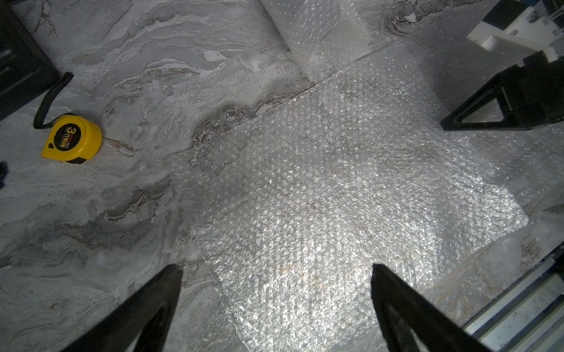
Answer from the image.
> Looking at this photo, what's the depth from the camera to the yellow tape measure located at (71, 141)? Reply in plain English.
The yellow tape measure located at (71, 141) is at a depth of 25.4 centimetres.
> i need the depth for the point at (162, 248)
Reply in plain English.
In camera coordinates, the point at (162, 248) has a depth of 25.5 centimetres.
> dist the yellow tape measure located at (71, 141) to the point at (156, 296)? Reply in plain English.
The real-world distance between the yellow tape measure located at (71, 141) and the point at (156, 296) is approximately 29.3 centimetres.
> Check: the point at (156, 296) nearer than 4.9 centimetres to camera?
no
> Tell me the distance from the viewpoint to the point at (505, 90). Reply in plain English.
In camera coordinates, the point at (505, 90) has a depth of 23.8 centimetres.
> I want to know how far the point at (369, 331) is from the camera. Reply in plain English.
Along the camera's viewing axis, the point at (369, 331) is 24.5 centimetres out.
